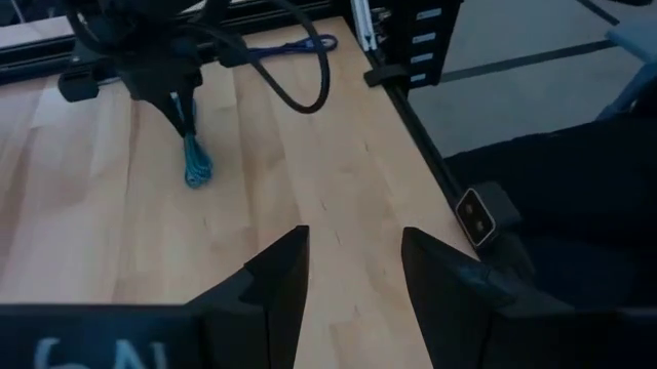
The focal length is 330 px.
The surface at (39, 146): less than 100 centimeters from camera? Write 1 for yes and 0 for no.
1
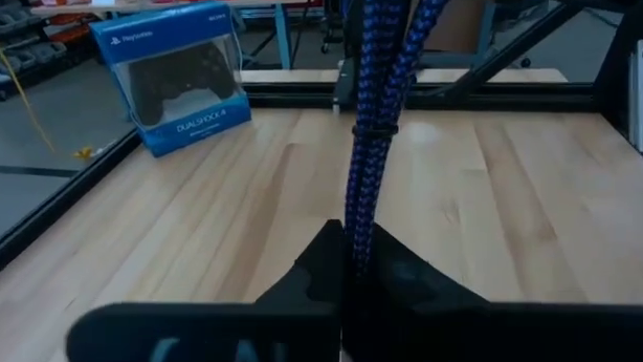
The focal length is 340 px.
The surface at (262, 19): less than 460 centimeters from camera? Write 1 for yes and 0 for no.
1
